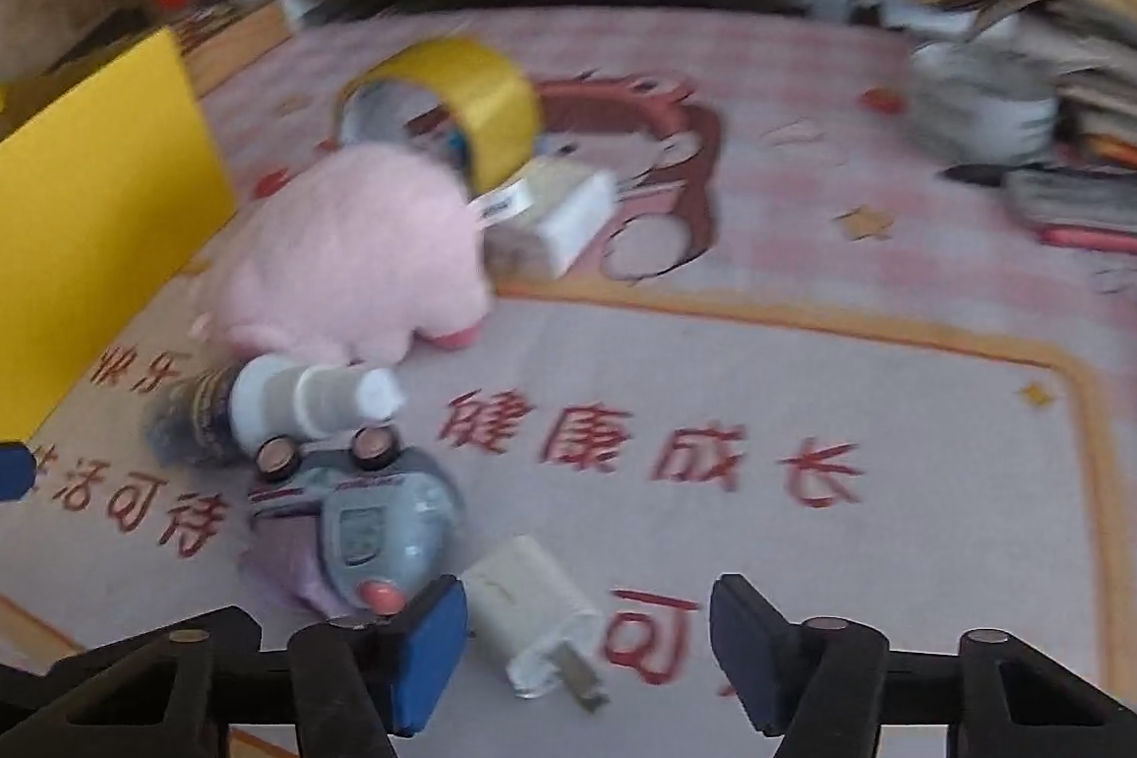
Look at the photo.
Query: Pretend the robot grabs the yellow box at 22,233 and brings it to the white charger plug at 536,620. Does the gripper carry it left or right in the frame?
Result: right
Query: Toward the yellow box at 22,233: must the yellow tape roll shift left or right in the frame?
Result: left
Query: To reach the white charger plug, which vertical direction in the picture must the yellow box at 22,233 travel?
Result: down
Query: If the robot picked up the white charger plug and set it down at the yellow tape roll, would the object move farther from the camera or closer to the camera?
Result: farther
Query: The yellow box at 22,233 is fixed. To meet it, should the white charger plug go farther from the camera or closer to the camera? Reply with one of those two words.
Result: farther
